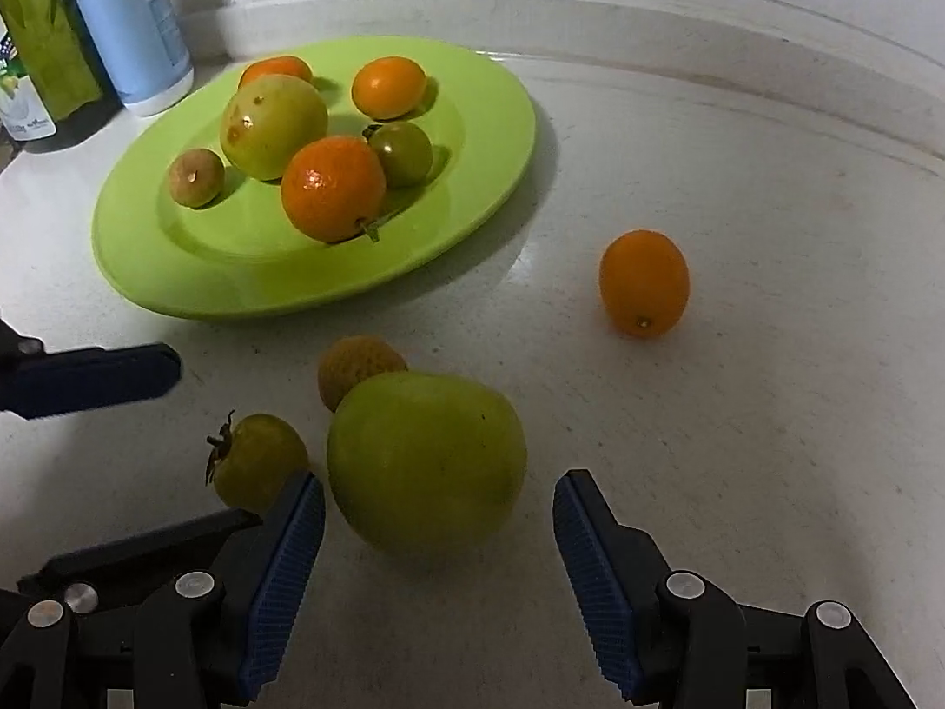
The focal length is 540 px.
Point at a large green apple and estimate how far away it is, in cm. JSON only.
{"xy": [427, 461], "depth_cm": 10.9}
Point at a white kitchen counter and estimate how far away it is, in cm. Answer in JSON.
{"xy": [822, 348], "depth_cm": 16.4}
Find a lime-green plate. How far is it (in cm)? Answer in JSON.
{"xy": [484, 192], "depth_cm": 19.6}
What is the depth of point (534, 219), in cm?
21.2
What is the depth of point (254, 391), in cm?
17.7
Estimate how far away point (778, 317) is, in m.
0.17
